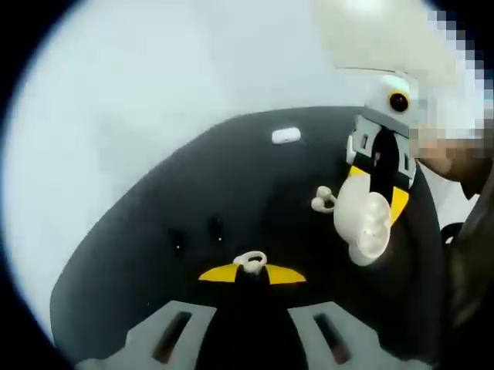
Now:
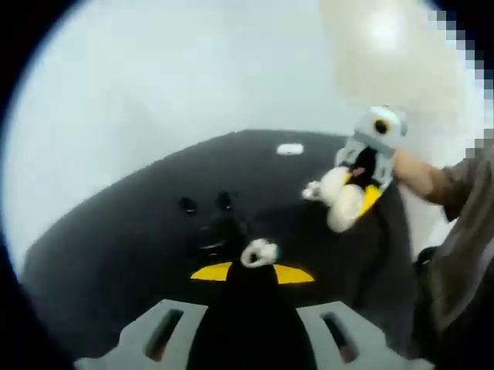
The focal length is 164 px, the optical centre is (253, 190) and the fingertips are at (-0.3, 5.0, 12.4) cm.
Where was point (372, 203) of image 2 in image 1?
[402, 208]
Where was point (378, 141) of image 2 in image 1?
[397, 121]
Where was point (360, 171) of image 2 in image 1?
[376, 159]
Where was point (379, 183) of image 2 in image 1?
[405, 176]
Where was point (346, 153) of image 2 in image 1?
[359, 139]
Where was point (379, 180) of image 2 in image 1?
[405, 173]
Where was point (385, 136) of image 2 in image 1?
[404, 114]
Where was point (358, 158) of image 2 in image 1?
[374, 145]
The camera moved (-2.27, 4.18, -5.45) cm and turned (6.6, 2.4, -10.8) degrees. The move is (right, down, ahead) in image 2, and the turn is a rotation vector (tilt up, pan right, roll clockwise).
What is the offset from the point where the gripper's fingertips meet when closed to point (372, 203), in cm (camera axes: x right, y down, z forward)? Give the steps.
In image 1: (402, 208)
Lens distortion: too large to triangulate
Depth ≈ 15.8 cm
Right of the camera ≈ 14.3 cm
Down from the camera ≈ 1.6 cm
From the fingertips = (right, down, depth) - fingertips = (14.3, 1.6, 15.8) - (-0.3, 5.0, 12.4) = (14.6, -3.4, 3.4) cm
Between the fingers? no
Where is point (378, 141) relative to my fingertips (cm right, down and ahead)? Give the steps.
In image 1: (397, 121)
Lens distortion: too large to triangulate
Depth ≈ 18.7 cm
Right of the camera ≈ 19.1 cm
Down from the camera ≈ -7.4 cm
From the fingertips = (right, down, depth) - fingertips = (19.1, -7.4, 18.7) - (-0.3, 5.0, 12.4) = (19.4, -12.4, 6.3) cm
Between the fingers? no
